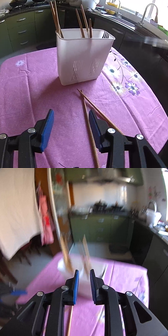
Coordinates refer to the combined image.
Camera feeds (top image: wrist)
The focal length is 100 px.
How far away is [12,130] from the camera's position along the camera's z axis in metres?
0.181

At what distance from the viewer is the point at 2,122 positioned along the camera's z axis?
0.183 metres

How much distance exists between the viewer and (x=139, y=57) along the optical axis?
0.794 meters

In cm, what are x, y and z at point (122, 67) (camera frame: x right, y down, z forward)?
(17.8, -7.4, 42.5)

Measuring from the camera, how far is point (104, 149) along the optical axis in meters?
0.066

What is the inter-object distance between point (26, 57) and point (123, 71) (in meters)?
0.424

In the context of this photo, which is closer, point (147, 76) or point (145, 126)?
point (145, 126)

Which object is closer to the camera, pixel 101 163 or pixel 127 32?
pixel 101 163

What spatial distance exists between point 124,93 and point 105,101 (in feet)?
0.283

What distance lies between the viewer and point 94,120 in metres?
0.101

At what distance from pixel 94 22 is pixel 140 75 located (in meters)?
0.761

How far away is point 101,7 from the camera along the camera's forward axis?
3.548 ft

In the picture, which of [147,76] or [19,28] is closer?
[147,76]

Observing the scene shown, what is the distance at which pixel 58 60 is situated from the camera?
9.80 inches

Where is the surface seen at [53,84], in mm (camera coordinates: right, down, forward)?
(-96, 1, 297)

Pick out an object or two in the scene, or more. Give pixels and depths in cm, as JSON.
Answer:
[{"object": "white slotted utensil caddy", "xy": [85, 56], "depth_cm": 23.7}, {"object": "pink flowered tablecloth", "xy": [33, 95], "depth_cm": 25.9}, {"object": "dark fork", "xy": [105, 34], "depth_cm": 25.4}, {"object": "sink counter", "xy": [128, 21], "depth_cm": 111.6}]

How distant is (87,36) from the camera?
24.2 centimetres

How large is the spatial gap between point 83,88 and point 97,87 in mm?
48
